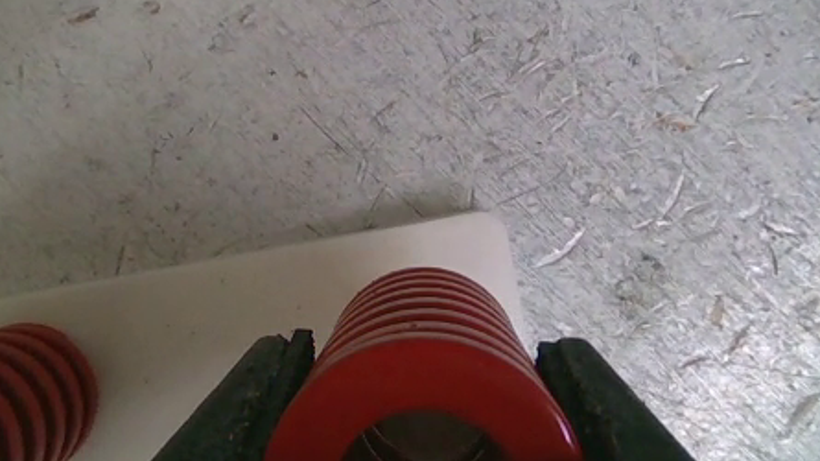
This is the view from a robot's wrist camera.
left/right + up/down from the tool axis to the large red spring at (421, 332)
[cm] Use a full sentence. Lining up the fingers on the large red spring at (421, 332) means moving them 0.1 centimetres left and 2.0 centimetres up.
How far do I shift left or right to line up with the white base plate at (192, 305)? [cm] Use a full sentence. Lining my fingers up with the white base plate at (192, 305) takes a sideways move of 5.1 centimetres left.
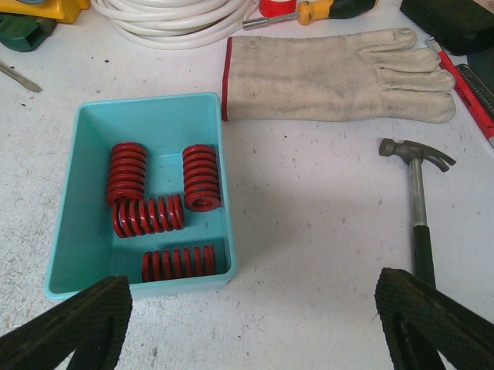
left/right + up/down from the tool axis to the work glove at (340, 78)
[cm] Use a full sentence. Lining up the fingers on the work glove at (340, 78) means moving them 9.4 centimetres right and 3.0 centimetres up.
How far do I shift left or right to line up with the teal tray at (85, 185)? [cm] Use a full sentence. Lining my fingers up with the teal tray at (85, 185) takes a sideways move of 11.8 centimetres left.
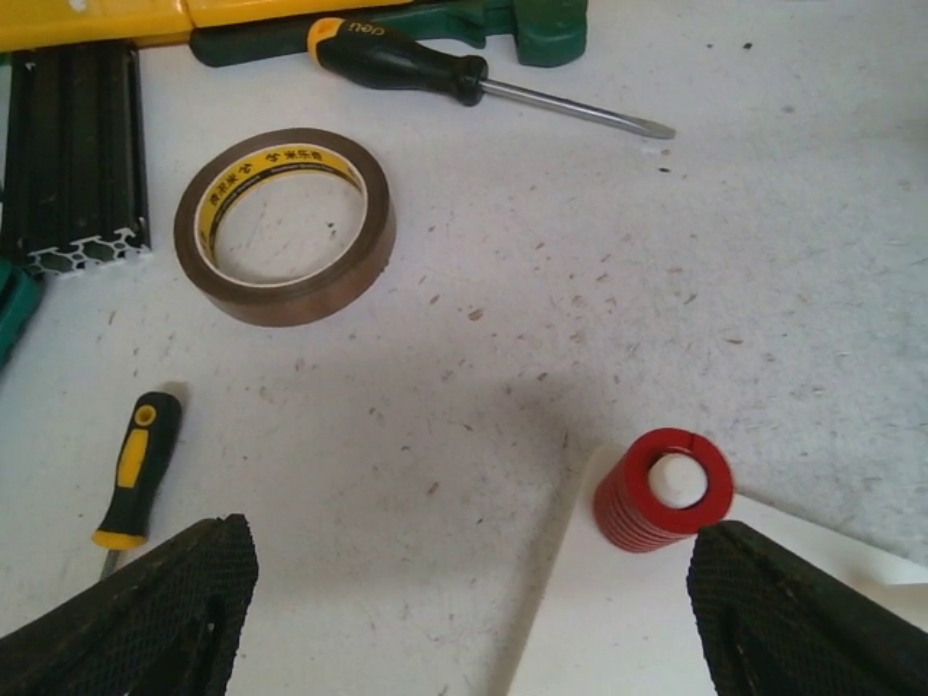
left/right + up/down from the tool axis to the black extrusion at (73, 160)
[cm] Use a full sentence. Lining up the fingers on the black extrusion at (73, 160) means moving them 20.2 centimetres left and 3.9 centimetres up.
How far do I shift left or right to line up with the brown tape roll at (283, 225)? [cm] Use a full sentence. Lining my fingers up with the brown tape roll at (283, 225) takes a sideways move of 9.6 centimetres left.
